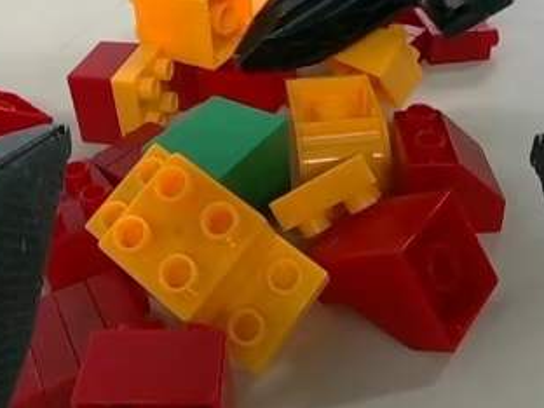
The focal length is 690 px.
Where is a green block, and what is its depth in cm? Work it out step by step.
Pixel: (238, 142)
Opposite edges: (190, 111), (289, 174)
Size in pixels = √((289 - 190)² + (174 - 111)²) = 117 px
Actual size ≈ 3.9 cm
Depth = focal length · actual size / size in pixels = 690 · 3.9 / 117 = 23.0 cm
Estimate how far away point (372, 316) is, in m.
0.192
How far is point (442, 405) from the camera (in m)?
0.171
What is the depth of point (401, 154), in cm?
21.6
